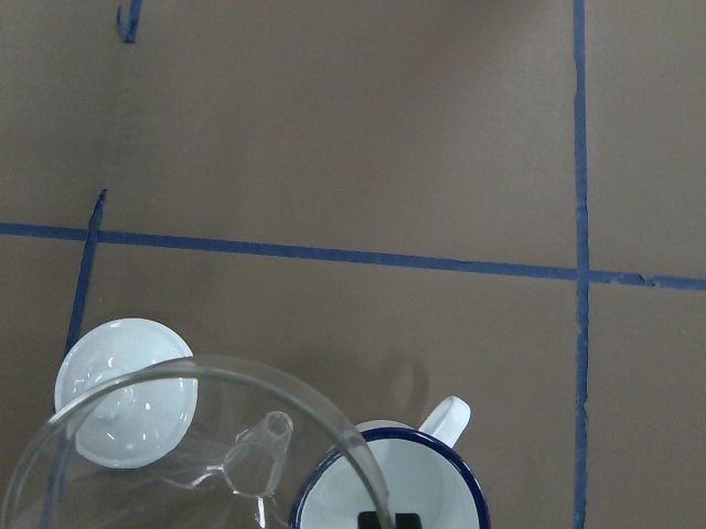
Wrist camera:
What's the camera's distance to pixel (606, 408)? 41.4 centimetres
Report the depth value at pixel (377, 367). 41.6 centimetres
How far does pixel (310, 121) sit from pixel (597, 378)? 32.8 centimetres
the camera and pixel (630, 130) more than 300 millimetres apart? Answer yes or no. yes
